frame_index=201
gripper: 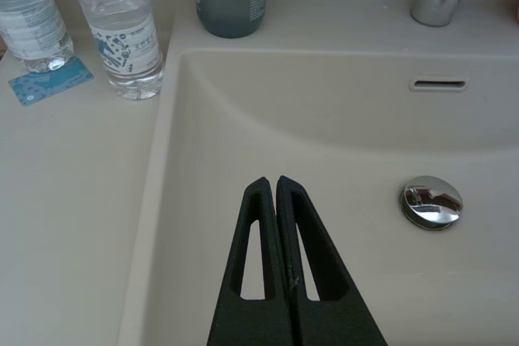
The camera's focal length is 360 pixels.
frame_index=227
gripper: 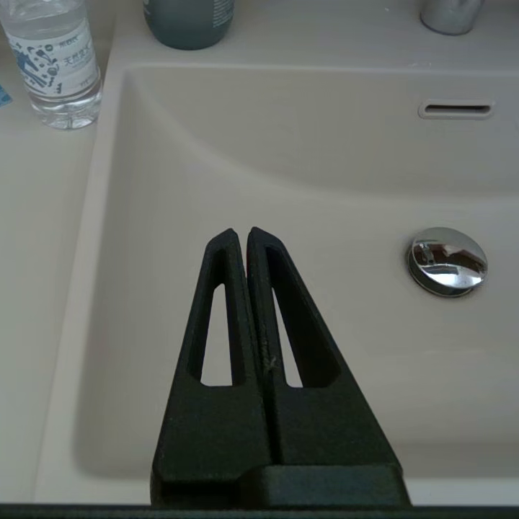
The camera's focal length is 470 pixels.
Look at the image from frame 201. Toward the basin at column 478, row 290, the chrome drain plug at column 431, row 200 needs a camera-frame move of 1 in to the right, 4 in down and 2 in back.
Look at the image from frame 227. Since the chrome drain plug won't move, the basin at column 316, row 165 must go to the right in the image to meet it.
